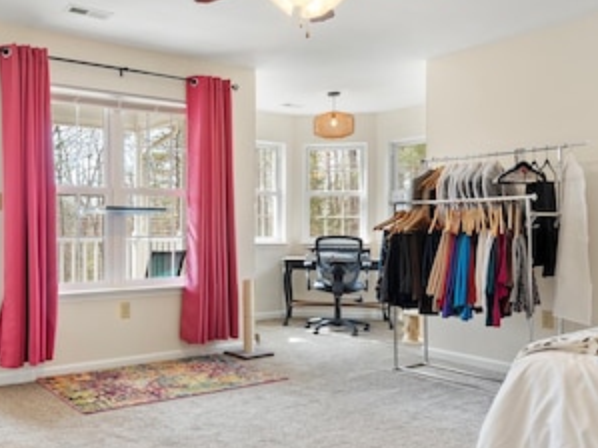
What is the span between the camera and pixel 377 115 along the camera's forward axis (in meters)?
8.01

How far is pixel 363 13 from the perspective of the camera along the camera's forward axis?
419 centimetres

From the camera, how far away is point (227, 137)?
5.20m

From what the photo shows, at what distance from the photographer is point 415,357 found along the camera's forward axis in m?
5.34

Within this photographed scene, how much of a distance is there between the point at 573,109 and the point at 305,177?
12.8 feet

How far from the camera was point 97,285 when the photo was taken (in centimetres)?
466

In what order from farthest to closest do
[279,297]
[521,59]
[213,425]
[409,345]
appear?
[279,297]
[409,345]
[521,59]
[213,425]

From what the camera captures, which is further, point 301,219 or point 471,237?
point 301,219

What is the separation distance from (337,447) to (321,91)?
4.26 m

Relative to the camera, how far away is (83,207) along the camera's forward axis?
15.1ft

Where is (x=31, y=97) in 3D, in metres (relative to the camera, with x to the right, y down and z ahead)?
(-1.86, -0.88, 4.09)

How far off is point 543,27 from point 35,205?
373cm

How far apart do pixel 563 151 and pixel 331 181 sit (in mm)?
3842

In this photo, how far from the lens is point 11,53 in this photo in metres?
4.04

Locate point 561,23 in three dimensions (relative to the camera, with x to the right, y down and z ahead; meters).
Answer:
(1.74, -1.36, 4.57)

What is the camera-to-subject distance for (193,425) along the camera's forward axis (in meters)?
3.36

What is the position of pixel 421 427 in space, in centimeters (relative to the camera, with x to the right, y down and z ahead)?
(65, 113, 351)

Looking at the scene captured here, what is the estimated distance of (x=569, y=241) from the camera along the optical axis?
13.7 feet

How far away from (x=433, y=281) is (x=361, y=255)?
2.65 metres

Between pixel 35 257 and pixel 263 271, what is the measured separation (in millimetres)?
3856

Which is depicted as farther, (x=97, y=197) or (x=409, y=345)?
(x=409, y=345)

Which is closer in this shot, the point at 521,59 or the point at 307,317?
the point at 521,59

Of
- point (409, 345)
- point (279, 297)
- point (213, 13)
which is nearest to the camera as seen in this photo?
point (213, 13)
